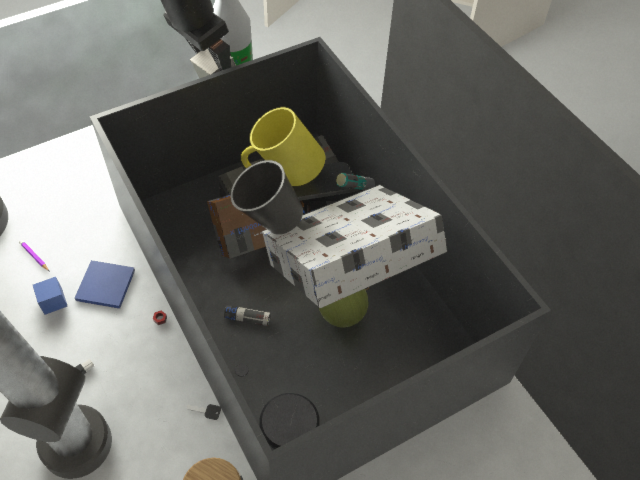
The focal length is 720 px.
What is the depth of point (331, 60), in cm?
118.9
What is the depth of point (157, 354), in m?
1.108
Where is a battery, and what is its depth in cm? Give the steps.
Position in the image: (247, 315)
Opposite edges: (225, 311), (269, 319)
Span in pixels = √((269 − 225)² + (319 − 311)²) = 45 px
Actual span ≈ 7.1 cm
Distance from the camera = focal length × actual span / span in pixels = 720 × 7.1 / 45 = 113.6 cm
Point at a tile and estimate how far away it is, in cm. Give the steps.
Position in the image: (105, 284)
Opposite edges: (82, 280), (127, 288)
Span in pixels = √((127 − 82)² + (288 − 280)²) = 46 px
Actual span ≈ 7.6 cm
Distance from the camera = focal length × actual span / span in pixels = 720 × 7.6 / 46 = 119.0 cm
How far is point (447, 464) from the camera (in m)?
1.019
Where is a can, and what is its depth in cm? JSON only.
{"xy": [287, 418], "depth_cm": 101.4}
